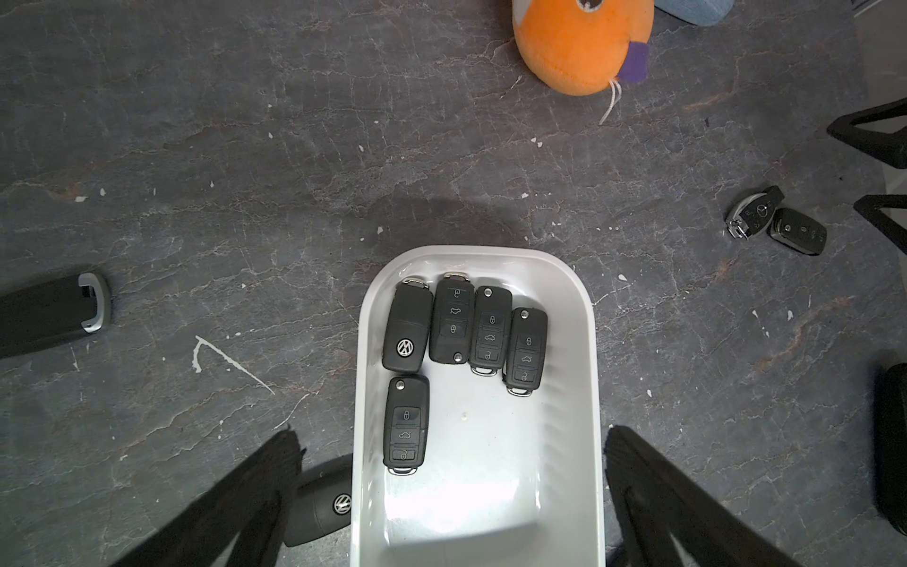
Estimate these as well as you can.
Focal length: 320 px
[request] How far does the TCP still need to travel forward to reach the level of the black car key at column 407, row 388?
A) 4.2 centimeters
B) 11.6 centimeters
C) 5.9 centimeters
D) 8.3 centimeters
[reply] B)
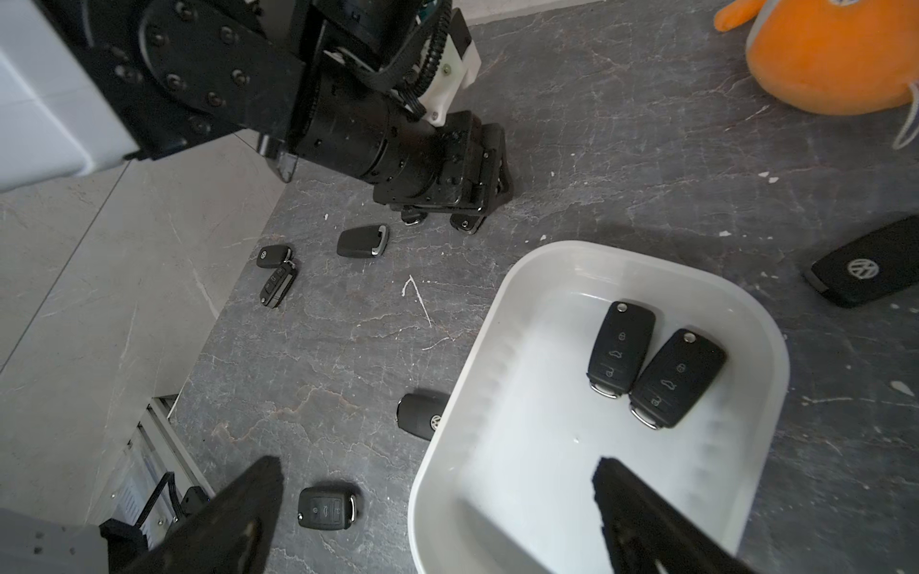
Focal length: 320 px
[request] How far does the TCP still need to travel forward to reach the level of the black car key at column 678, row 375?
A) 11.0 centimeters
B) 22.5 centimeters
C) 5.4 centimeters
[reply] A)
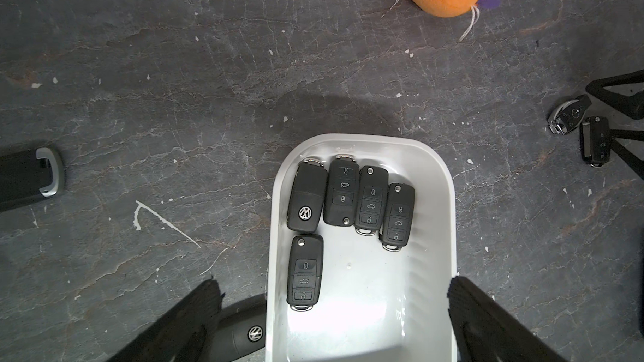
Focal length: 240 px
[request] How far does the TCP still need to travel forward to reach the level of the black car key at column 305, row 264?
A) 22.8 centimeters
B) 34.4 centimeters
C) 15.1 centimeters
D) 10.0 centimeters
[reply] D)
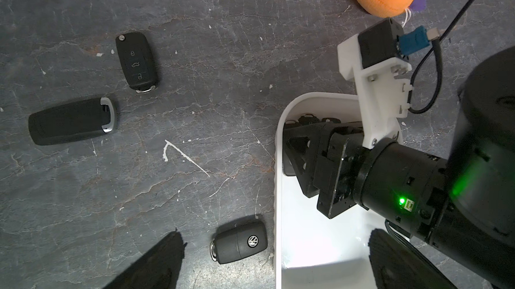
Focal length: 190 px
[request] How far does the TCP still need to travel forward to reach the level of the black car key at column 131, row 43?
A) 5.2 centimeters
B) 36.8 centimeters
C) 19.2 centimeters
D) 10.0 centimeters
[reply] C)
